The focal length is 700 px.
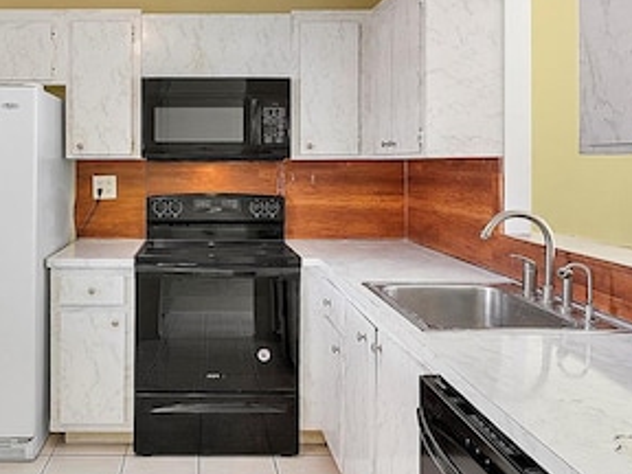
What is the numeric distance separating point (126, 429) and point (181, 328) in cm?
53

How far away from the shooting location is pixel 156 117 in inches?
134

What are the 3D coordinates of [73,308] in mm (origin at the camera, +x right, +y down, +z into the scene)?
(-1115, 328, 3110)

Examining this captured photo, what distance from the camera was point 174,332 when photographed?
3169mm

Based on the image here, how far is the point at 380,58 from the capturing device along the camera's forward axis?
3335 mm

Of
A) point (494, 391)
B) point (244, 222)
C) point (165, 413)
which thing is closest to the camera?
point (494, 391)

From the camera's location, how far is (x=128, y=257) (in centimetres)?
318

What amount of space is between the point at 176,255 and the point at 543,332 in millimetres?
1830

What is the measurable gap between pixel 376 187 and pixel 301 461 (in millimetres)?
1532

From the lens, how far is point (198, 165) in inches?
148

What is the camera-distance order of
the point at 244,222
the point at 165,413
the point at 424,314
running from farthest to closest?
the point at 244,222 > the point at 165,413 > the point at 424,314

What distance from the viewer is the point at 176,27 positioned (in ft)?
11.2

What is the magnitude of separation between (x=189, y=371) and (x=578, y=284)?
5.57 feet

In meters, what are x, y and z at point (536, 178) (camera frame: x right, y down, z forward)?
(0.84, -0.24, 2.88)

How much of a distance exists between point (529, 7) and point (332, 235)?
1.64 metres

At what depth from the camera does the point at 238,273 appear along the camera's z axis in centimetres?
317

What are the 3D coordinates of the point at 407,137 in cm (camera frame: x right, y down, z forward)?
(37, -43, 298)

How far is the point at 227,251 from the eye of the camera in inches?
136

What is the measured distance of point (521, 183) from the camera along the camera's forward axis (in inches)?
111

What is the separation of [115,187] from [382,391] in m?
2.12

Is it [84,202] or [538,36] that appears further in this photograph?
[84,202]

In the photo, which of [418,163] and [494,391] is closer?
[494,391]

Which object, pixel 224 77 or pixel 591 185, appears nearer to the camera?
pixel 591 185
